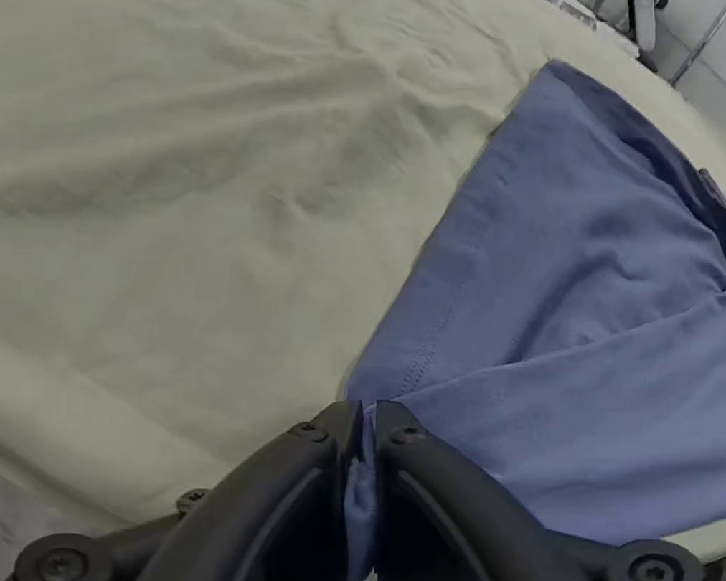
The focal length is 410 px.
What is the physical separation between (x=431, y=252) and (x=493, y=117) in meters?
0.14

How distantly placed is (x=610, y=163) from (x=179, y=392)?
0.31 meters

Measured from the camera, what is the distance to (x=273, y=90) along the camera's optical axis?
7.56 inches

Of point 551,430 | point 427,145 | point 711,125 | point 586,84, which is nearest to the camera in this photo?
point 551,430

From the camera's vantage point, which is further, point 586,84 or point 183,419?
point 586,84

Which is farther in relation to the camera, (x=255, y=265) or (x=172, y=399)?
(x=255, y=265)

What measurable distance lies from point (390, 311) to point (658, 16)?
470.8 centimetres

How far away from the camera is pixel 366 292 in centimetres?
15.6

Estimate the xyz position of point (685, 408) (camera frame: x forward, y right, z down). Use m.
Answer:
(0.155, 0.155, 0.064)

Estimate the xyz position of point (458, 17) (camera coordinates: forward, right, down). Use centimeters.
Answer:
(36.7, 10.6, -29.4)

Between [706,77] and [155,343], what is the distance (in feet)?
12.65

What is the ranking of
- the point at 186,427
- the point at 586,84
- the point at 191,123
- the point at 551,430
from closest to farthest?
the point at 186,427 < the point at 551,430 < the point at 191,123 < the point at 586,84

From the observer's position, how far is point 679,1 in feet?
7.79

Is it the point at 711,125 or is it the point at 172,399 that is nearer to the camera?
the point at 172,399

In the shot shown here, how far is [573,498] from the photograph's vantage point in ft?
0.42

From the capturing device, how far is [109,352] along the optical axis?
113mm

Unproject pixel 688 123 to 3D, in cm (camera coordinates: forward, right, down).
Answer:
(61.7, 68.0, -31.9)

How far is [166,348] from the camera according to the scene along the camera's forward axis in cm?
12.1

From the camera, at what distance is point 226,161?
160mm

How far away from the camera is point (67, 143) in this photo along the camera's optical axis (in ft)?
0.44

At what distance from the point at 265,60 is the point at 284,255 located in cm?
13.2

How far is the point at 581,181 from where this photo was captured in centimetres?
23.2

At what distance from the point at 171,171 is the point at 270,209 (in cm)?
4.4
